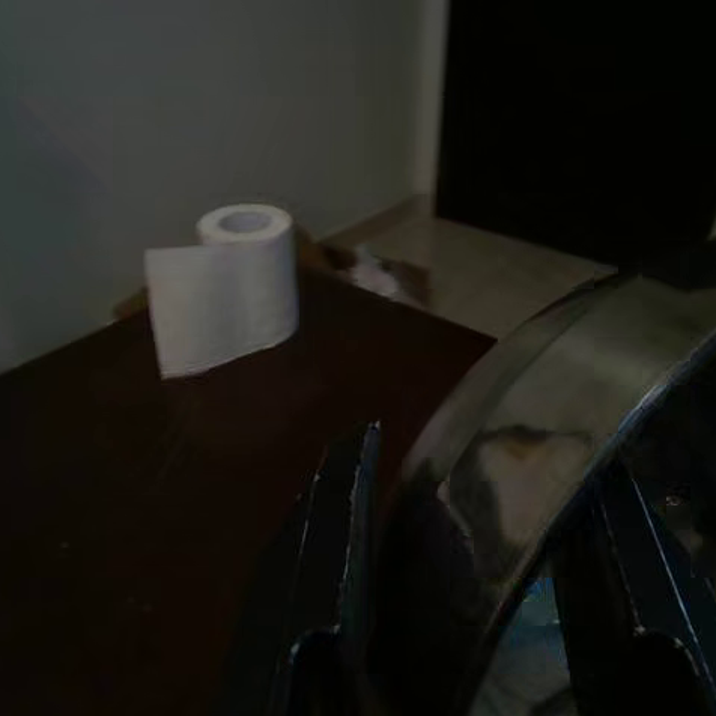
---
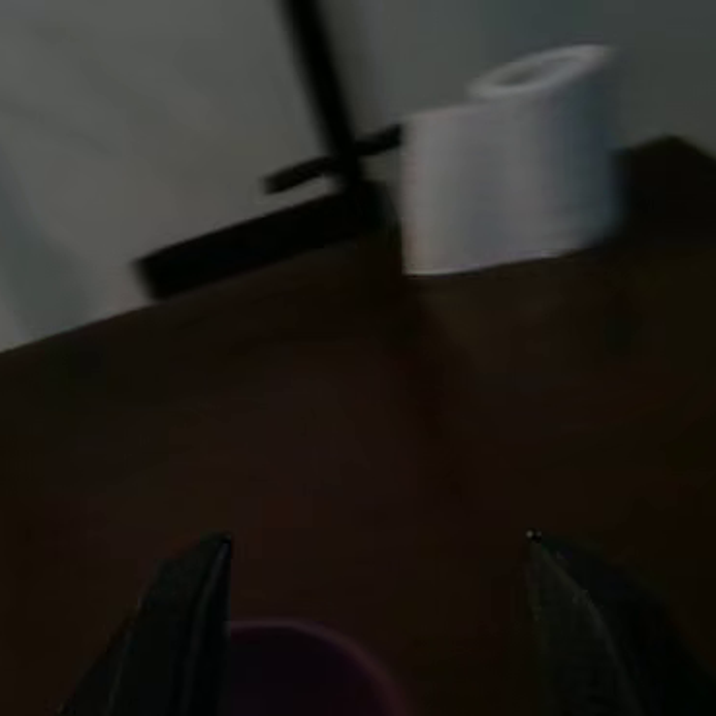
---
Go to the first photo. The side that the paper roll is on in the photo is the left.
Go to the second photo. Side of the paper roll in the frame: right.
